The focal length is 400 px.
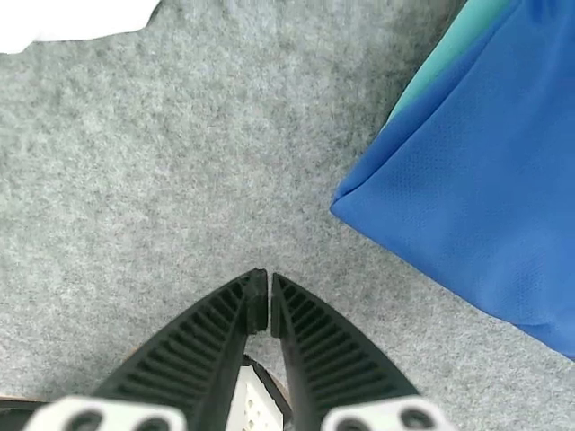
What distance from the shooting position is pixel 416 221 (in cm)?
17.0

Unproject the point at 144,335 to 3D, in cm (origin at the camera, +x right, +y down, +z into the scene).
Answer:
(-9.5, 7.5, 25.4)

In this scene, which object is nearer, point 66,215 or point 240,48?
point 240,48

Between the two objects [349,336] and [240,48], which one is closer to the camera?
[349,336]

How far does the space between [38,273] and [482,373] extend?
28.5 cm

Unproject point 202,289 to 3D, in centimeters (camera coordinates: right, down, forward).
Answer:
(-5.6, 4.4, 24.3)

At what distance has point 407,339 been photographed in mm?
258

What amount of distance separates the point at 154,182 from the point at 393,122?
0.129m

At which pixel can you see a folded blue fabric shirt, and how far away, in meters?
[485, 171], 0.157 meters

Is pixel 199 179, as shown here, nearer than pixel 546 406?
Yes

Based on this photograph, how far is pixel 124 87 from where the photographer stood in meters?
0.202

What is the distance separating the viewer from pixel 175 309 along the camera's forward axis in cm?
24.7

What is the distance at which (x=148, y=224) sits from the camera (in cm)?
22.8

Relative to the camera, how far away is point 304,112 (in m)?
0.206

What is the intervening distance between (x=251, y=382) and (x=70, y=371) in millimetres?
119

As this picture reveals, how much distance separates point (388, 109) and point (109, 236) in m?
0.168

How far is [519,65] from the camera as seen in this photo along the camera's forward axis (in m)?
0.139

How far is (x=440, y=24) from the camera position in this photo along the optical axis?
0.628 feet
